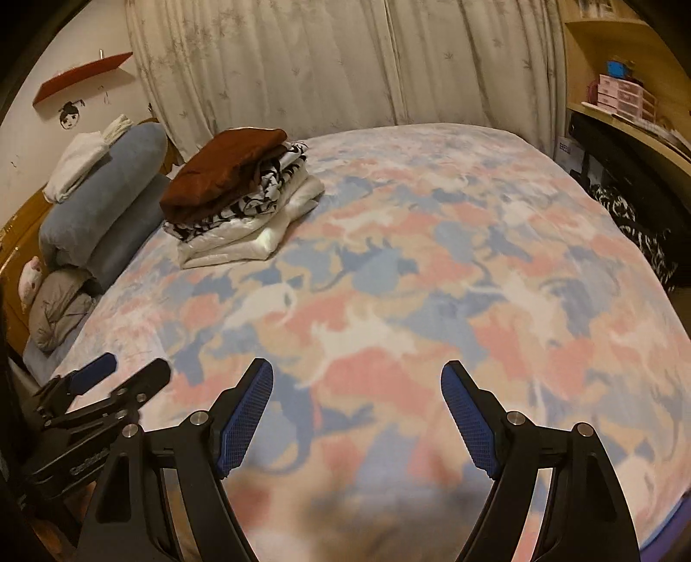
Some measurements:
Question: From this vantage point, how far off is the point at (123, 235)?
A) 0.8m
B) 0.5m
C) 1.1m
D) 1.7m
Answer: A) 0.8m

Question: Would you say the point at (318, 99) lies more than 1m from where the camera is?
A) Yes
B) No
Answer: A) Yes

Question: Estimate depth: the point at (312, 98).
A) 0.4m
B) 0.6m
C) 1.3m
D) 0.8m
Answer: C) 1.3m

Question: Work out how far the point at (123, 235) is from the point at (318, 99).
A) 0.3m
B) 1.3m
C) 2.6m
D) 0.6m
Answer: B) 1.3m

